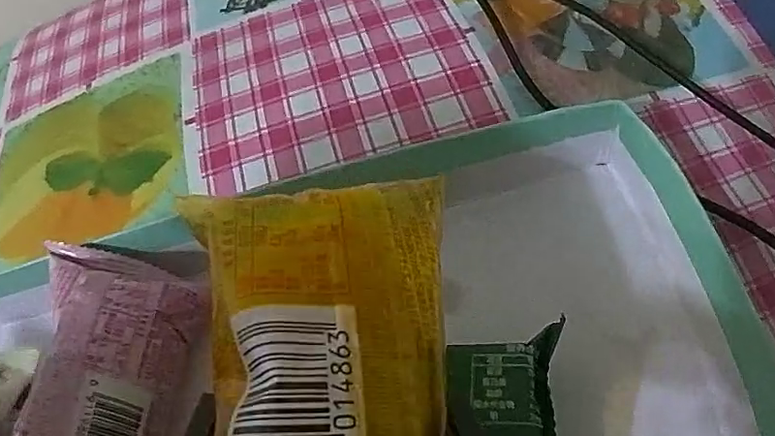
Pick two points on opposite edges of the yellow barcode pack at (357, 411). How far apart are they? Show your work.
True size ≈ 4.0 cm
Edge pixels: (218, 413), (443, 410)
Size in the image = √((443 - 218)² + (413 - 410)²) = 225 px
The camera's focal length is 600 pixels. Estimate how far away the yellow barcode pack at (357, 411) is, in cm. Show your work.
Distance from the camera = focal length × true size / size in the image = 600 × 4.0 / 225 = 10.7 cm
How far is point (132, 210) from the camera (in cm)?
24.0
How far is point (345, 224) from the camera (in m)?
0.116
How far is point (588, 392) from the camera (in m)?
0.158
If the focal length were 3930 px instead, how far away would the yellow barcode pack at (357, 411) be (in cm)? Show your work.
Distance from the camera = focal length × true size / size in the image = 3930 × 4.0 / 225 = 69.9 cm
